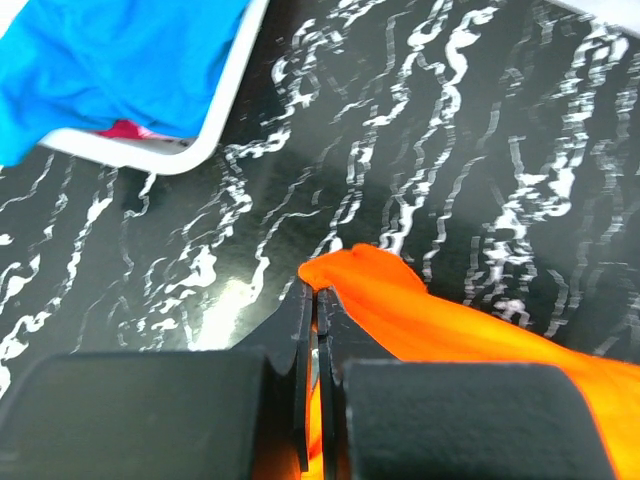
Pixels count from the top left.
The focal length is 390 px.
Say the depth of point column 483, row 264. 0.379 m
How far would I have to move to get from point column 483, row 264 to point column 228, row 224 in a straight line? 0.253 m
What's the z-distance of point column 108, row 18 from the camera? 0.277 m
Looking at this photo, what's the depth of point column 228, row 224? 0.386 m
